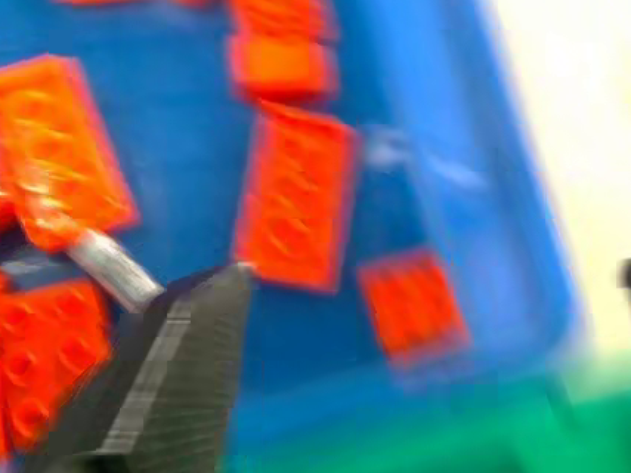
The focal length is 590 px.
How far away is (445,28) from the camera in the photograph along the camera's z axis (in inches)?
9.25

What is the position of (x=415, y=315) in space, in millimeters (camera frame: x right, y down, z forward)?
(34, 26, 192)

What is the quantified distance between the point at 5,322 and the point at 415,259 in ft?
0.426

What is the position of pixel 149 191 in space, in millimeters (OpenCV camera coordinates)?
(-56, -15, 201)

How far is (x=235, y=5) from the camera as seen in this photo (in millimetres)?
225

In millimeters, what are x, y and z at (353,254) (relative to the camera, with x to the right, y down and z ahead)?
(14, 6, 201)

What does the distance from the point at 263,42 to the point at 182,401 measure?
17.6 cm

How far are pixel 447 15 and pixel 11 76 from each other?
16.3cm

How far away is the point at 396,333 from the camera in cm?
18.9

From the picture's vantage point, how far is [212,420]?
0.259 ft

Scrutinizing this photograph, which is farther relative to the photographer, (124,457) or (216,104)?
(216,104)

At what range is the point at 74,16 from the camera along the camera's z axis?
215 millimetres

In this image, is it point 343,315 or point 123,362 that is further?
point 343,315

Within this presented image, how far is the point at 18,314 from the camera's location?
177 mm

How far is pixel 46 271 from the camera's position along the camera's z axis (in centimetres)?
19.0

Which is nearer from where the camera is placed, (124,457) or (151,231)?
(124,457)

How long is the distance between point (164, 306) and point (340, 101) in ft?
0.522

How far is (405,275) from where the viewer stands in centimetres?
19.8

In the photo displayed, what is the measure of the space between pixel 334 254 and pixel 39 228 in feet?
0.306

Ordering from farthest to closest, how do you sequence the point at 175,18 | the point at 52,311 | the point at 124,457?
the point at 175,18
the point at 52,311
the point at 124,457

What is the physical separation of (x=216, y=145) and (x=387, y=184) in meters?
0.063

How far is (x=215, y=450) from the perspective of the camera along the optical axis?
0.262 ft

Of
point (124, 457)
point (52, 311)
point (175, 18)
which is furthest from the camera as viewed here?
point (175, 18)
